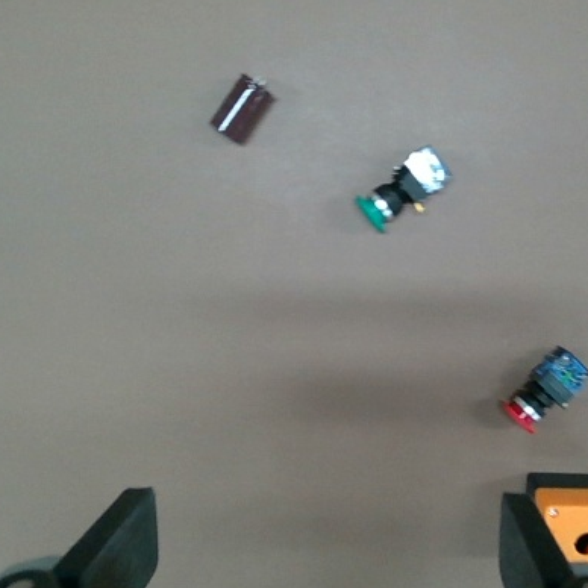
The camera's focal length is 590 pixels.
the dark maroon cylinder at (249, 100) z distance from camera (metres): 0.48
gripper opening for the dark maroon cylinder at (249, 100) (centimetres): 3
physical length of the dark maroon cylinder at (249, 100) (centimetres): 5
